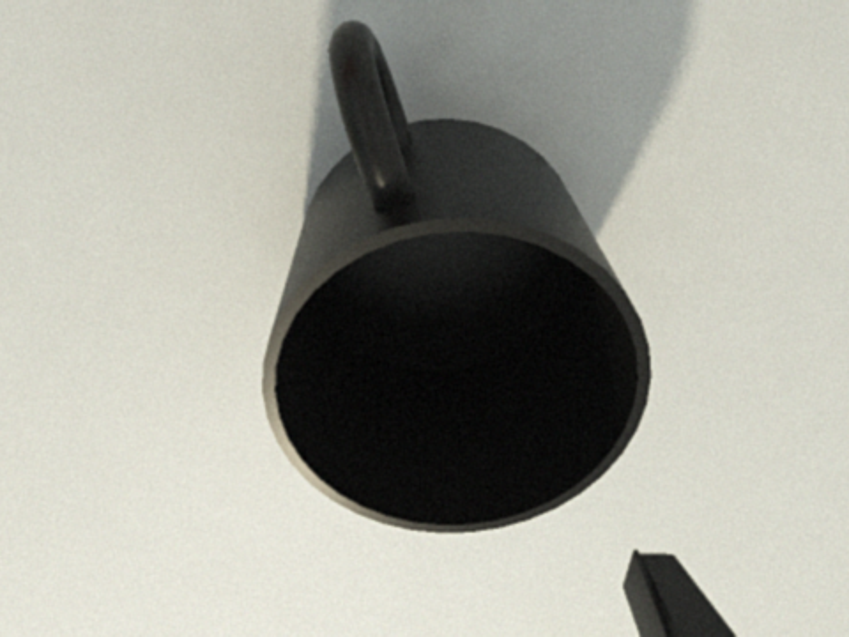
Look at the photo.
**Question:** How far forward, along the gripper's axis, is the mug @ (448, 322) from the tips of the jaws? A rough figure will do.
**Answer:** About 139 mm.

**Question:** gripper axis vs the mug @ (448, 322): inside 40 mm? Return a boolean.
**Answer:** False

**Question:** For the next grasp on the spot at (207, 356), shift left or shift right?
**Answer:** Left.

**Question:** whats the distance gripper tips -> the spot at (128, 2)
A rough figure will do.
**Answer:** About 168 mm.

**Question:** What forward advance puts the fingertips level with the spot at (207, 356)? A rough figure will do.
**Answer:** About 146 mm.

